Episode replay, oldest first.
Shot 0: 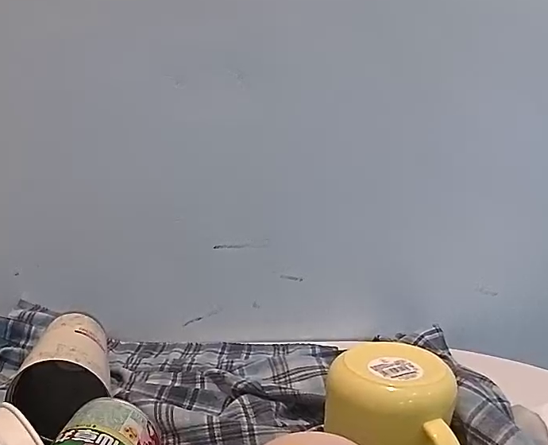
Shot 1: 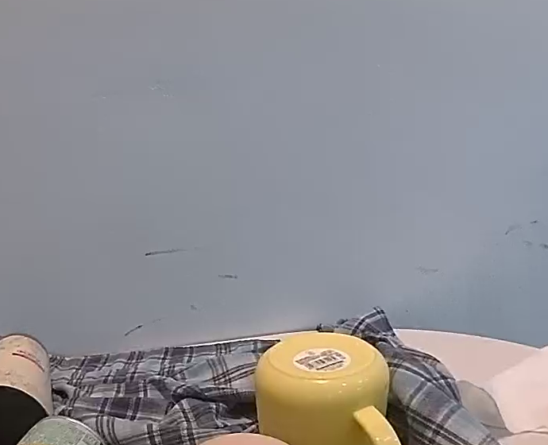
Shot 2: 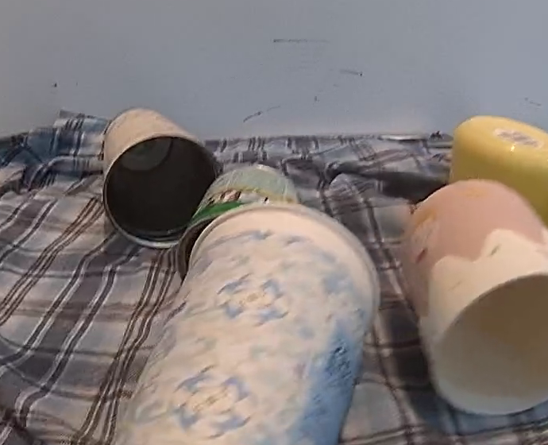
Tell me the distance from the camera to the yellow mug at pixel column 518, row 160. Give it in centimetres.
27.2 centimeters.

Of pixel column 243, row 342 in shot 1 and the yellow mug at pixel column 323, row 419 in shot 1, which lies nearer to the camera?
The yellow mug at pixel column 323, row 419 in shot 1.

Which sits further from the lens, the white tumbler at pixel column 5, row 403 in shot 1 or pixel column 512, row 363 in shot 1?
Pixel column 512, row 363 in shot 1.

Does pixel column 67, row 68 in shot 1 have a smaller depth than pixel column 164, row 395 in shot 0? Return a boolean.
False

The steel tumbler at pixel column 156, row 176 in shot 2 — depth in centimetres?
35.9 centimeters.

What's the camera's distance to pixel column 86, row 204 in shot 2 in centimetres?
40.3 centimeters.

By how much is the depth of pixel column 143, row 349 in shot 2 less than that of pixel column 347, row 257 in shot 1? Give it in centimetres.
33.0 centimeters.

